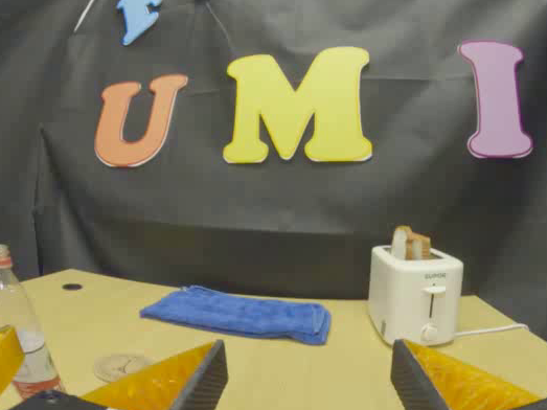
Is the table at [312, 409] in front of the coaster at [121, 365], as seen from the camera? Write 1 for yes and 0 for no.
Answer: 1
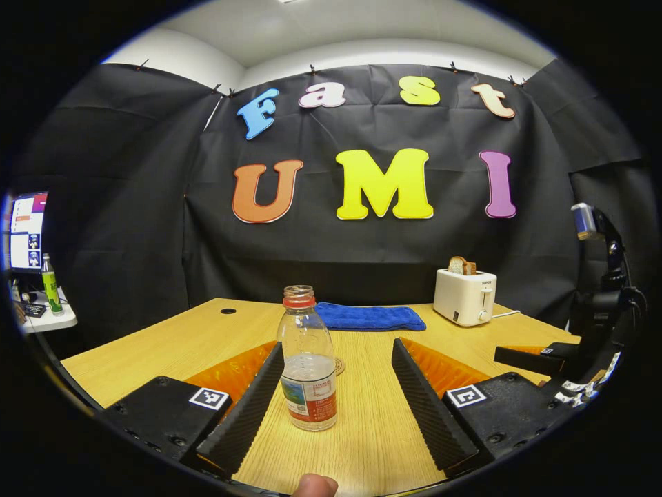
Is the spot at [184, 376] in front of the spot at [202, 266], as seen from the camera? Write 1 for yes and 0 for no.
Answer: 1
